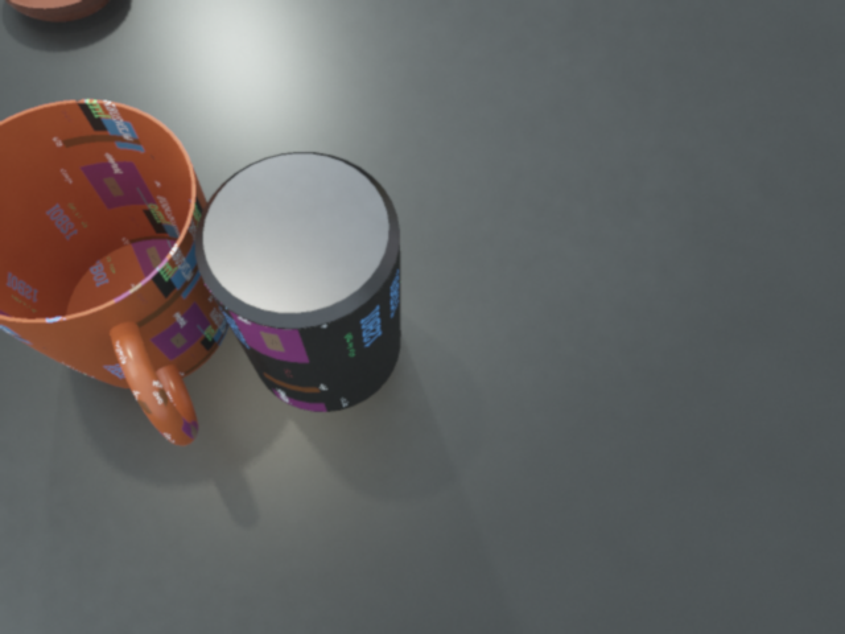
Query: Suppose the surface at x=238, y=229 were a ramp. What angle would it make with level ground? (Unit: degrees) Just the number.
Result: 0
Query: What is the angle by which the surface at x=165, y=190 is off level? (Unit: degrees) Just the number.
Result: 85
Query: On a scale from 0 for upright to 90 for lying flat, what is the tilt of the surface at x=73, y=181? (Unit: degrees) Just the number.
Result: 4
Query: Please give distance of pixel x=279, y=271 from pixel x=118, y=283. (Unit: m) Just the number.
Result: 0.155
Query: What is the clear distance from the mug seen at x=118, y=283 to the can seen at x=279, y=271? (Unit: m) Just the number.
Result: 0.005
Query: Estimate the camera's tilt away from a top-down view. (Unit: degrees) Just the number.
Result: 24
